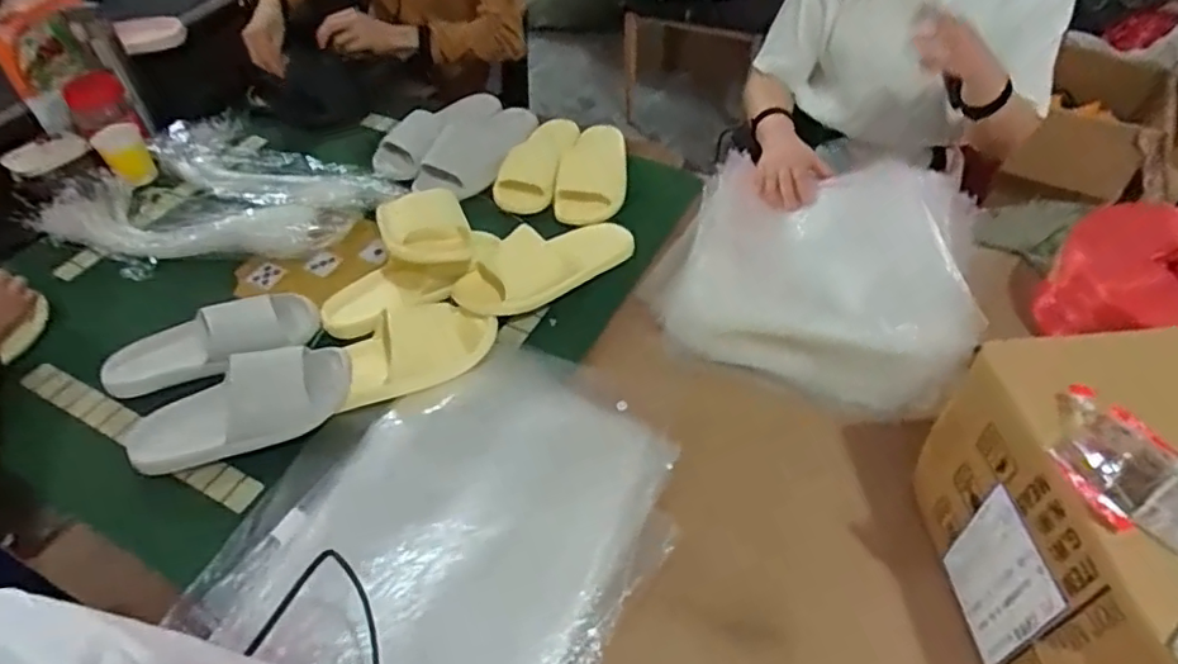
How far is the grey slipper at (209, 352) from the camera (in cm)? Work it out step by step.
Edge pixels: (101, 378), (315, 304)
True size across the line of sight ~ 29.3 cm
Size in the image = sqrt((315 - 101)**2 + (378 - 304)**2) = 226 px
Focal length ~ 710 px
Distance = focal length * true size / size in the image = 710 * 29.3 / 226 = 92.0 cm
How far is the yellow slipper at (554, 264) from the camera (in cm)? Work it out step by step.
Edge pixels: (461, 307), (615, 223)
True size across the line of sight ~ 24.1 cm
Size in the image = sqrt((615 - 461)**2 + (307 - 223)**2) = 175 px
Distance = focal length * true size / size in the image = 710 * 24.1 / 175 = 97.8 cm
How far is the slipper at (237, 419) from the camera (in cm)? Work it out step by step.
Edge pixels: (122, 441), (351, 378)
True size across the line of sight ~ 27.3 cm
Size in the image = sqrt((351 - 122)**2 + (441 - 378)**2) = 238 px
Distance = focal length * true size / size in the image = 710 * 27.3 / 238 = 81.4 cm
